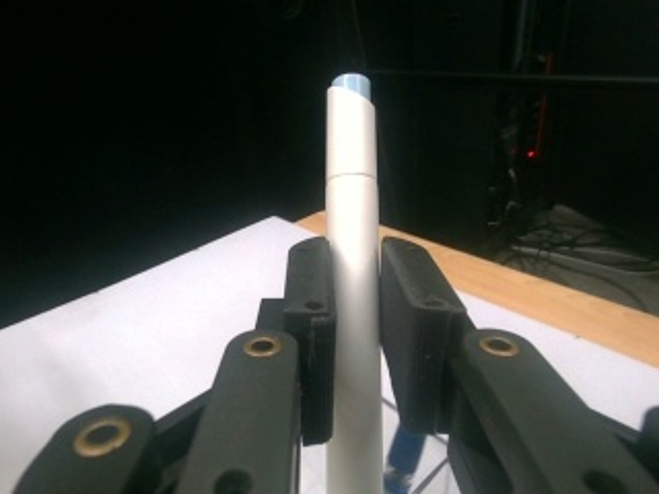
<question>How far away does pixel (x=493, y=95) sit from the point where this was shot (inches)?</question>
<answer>About 58.3 in.</answer>
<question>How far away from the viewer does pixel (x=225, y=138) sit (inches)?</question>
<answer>Approximately 41.7 in.</answer>
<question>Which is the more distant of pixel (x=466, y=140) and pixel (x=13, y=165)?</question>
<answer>Pixel (x=466, y=140), by depth.</answer>
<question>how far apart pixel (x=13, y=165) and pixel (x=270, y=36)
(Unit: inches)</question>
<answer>Around 27.4 in, point to point.</answer>
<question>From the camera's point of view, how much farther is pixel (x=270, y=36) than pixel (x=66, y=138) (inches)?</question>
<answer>Approximately 14.4 in.</answer>
